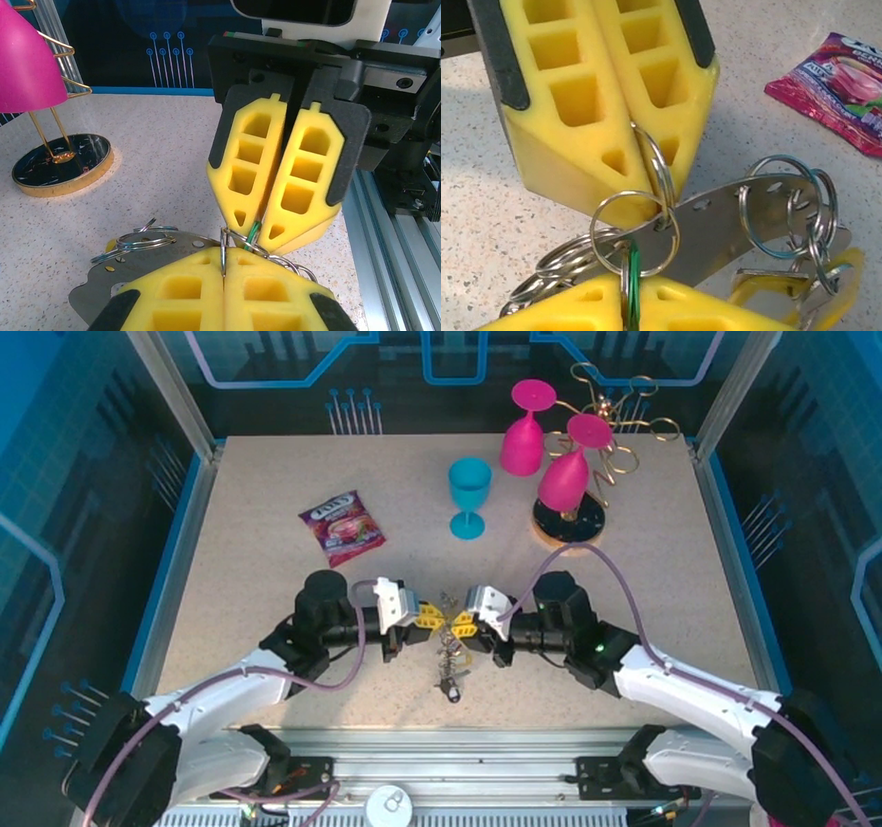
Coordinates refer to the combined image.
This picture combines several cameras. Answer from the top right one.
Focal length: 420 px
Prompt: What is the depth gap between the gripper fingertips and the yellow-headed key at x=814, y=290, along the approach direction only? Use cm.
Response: Estimated 0.9 centimetres.

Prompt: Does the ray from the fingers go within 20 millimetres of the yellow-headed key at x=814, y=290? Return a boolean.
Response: false

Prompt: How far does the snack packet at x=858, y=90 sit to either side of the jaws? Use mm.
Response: That's 224 millimetres to the right.

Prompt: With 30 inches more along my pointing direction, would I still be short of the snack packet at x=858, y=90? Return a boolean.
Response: false

